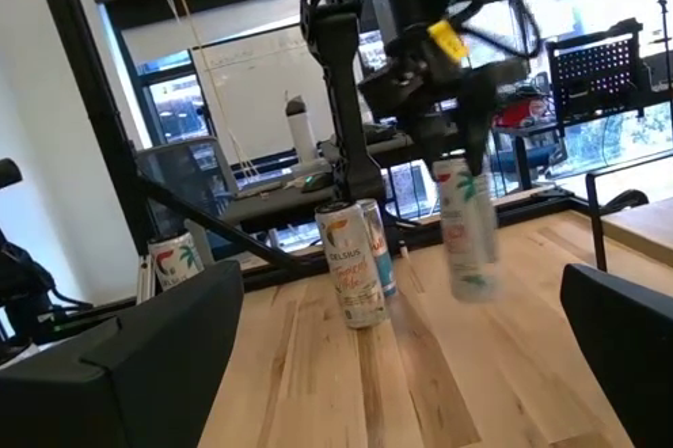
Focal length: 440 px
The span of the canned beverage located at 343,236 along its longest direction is 16 centimetres.
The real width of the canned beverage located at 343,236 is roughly 6 centimetres.
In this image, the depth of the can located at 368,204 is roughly 57 centimetres.
